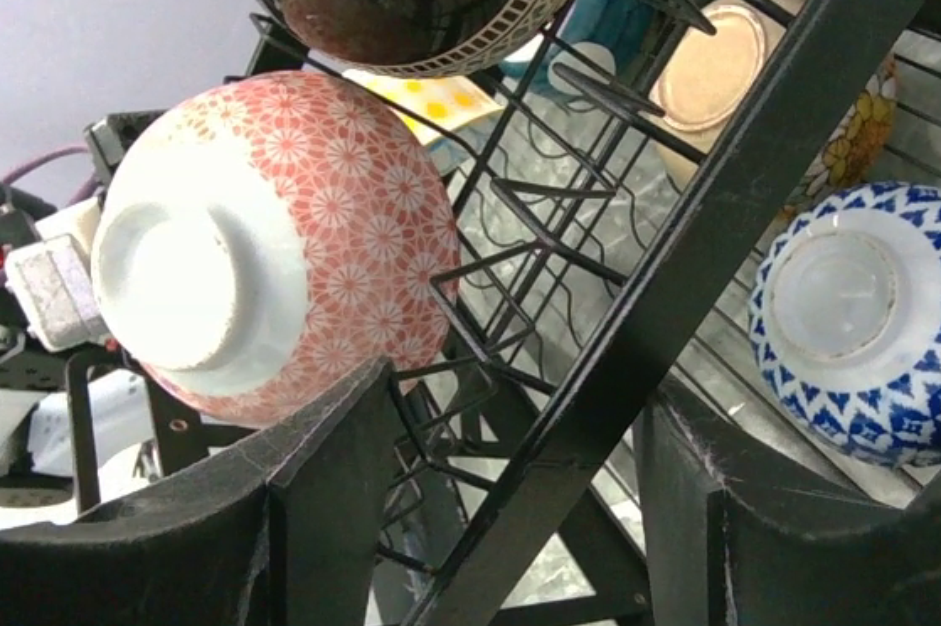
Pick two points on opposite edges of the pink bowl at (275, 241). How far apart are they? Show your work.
Actual size ≈ 10.2 cm
Edge pixels: (102, 309), (440, 181)
Size in pixels = √((440 - 102)² + (309 - 181)²) = 361 px
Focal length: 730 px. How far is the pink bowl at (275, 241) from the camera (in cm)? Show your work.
Distance = focal length · actual size / size in pixels = 730 · 10.2 / 361 = 20.6 cm
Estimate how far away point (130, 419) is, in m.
0.537
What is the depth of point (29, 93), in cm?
63.1
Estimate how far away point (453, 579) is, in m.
0.137
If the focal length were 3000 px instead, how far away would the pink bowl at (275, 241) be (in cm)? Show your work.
Distance = focal length · actual size / size in pixels = 3000 · 10.2 / 361 = 84.8 cm
